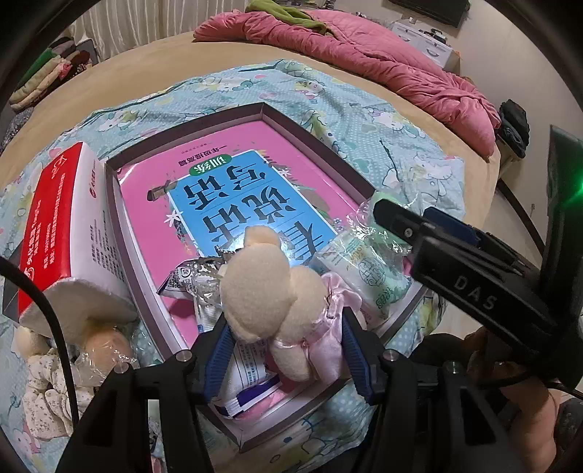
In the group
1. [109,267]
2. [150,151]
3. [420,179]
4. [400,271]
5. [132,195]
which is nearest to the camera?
[109,267]

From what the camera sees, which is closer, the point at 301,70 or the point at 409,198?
the point at 409,198

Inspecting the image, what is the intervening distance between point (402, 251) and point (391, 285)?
1.11 inches

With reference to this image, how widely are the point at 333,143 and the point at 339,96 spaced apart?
174mm

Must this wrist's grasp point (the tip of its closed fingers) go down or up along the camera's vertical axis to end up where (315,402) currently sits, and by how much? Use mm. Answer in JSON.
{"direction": "down", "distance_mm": 59}

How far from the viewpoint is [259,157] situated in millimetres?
240

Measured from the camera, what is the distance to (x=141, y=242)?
172 millimetres

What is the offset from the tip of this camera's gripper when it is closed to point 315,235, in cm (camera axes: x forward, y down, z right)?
(7.2, -5.2, 2.4)

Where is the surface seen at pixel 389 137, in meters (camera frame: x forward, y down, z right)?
(0.311, -0.196, 0.168)

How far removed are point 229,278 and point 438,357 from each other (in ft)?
0.700

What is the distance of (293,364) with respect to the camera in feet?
0.342

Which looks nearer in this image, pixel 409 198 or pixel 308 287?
pixel 308 287

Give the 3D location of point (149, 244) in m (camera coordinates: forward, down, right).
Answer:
(0.173, -0.009, -0.125)

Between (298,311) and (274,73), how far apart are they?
54.4cm

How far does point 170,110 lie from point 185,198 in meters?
0.237

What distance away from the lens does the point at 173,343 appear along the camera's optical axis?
0.136 meters

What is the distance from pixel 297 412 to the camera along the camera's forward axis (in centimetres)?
11.5

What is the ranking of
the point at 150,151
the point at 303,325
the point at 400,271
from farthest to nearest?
the point at 150,151 → the point at 400,271 → the point at 303,325

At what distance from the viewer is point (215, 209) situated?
0.198m

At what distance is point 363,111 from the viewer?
329 millimetres

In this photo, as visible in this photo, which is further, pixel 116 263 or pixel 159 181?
pixel 159 181

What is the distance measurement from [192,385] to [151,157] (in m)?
0.257

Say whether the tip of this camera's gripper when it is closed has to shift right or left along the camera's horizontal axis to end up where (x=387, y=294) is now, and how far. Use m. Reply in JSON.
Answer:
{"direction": "right", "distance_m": 0.073}

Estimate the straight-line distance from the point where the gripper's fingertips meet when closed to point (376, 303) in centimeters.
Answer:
6.6

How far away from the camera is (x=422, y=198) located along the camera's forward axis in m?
0.254

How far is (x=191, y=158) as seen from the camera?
0.735 feet

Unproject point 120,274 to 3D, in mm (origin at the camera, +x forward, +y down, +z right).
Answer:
(137, 16, -131)
